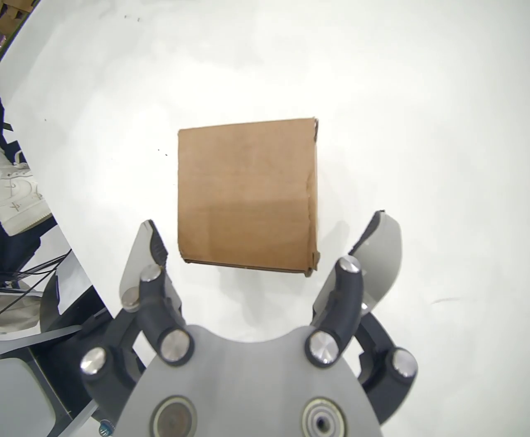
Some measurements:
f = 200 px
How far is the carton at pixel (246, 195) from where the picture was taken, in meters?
Approximately 0.108m.

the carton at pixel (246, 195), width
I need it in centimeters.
Somewhere near 8.0cm.

